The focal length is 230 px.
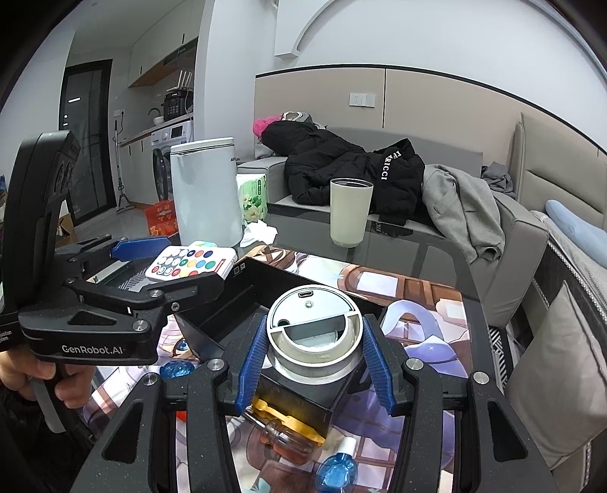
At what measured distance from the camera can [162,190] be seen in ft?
4.803

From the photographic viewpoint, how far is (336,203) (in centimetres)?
43.1

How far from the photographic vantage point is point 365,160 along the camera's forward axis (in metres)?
0.957

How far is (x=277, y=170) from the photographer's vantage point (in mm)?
962

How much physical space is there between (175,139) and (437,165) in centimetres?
166.6

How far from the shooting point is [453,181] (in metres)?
0.734

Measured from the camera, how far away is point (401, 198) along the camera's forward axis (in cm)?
76.6

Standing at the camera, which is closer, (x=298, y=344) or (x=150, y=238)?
(x=298, y=344)

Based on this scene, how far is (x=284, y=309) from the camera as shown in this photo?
0.398ft

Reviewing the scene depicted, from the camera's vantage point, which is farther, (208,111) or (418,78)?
(208,111)

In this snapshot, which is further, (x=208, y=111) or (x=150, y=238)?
(x=208, y=111)

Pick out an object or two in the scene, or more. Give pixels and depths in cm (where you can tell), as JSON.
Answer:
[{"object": "round grey-white disc", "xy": [313, 324], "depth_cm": 11.4}, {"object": "black box", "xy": [266, 288], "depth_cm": 28.2}, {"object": "small blue bottle", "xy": [337, 472]}, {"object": "clear amber-capped bottle", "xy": [288, 430]}]

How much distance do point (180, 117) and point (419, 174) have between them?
164.9 cm

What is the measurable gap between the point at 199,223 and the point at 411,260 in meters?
0.419

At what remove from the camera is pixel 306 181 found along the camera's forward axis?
0.930 meters

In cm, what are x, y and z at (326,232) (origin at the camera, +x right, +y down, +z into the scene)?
(2.8, -7.1, 53.5)

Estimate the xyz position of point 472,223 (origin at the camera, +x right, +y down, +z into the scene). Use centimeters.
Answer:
(58.4, -14.5, 71.0)

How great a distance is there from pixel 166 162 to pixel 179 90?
0.668 meters
